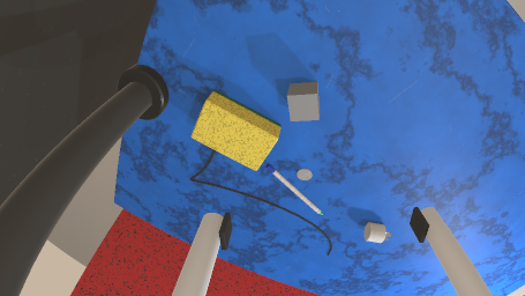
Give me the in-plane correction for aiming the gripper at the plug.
0.15m to the right and 0.26m down should do it.
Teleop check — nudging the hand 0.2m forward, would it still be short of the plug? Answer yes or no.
yes
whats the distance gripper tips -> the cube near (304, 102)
Approximately 0.23m.
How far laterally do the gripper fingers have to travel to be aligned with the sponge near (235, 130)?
Best guess: 0.09m to the left.
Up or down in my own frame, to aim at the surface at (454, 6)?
It's up.
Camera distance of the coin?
I'd say 0.45m.
